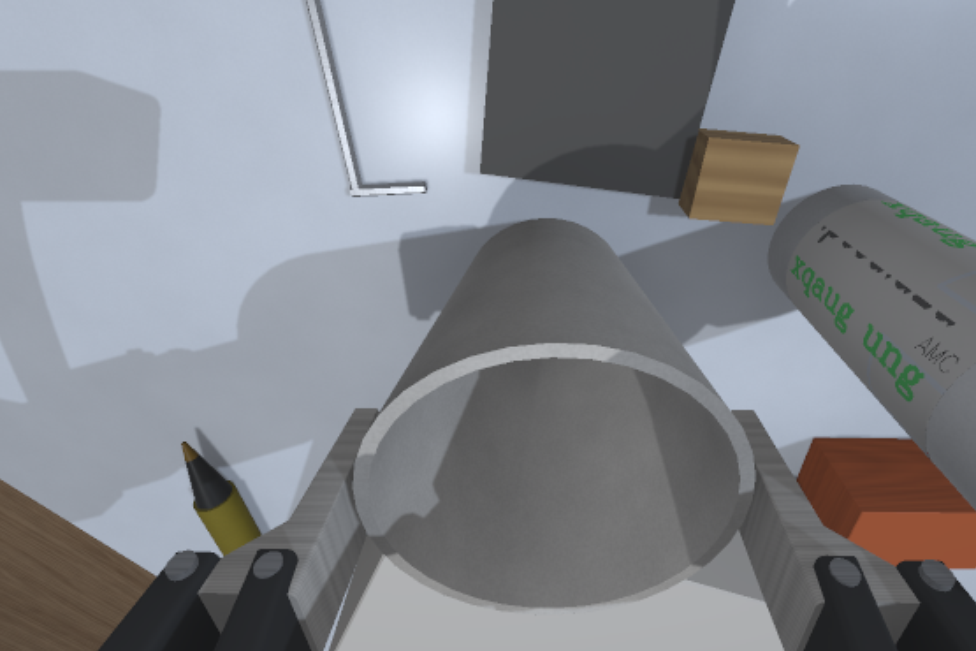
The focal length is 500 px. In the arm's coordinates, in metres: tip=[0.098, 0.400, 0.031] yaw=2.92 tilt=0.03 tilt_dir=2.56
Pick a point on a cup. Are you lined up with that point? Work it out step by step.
Cup: at (553, 438)
Going straight down, the gripper lands at: (547, 313)
Offset right in the picture ≈ 0.001 m
Offset up in the picture ≈ -0.024 m
Picture right, in the arm's axes = (cos(yaw), sin(yaw)) = (cos(2.92), sin(2.92)) = (-0.976, 0.220)
Picture up, in the arm's axes = (-sin(yaw), cos(yaw)) = (-0.220, -0.976)
Move = offset right × picture right + offset up × picture up = 0.001 × (-0.976, 0.220) + (-0.024) × (-0.220, -0.976) = (0.004, 0.024) m
Target = tip + move = (0.098, 0.400) + (0.004, 0.024) = (0.102, 0.424) m
Distance to move = √(0.004² + 0.024²) = 0.024 m
Lined up (within 0.02 m)? 0.024 ≥ 0.02, so no
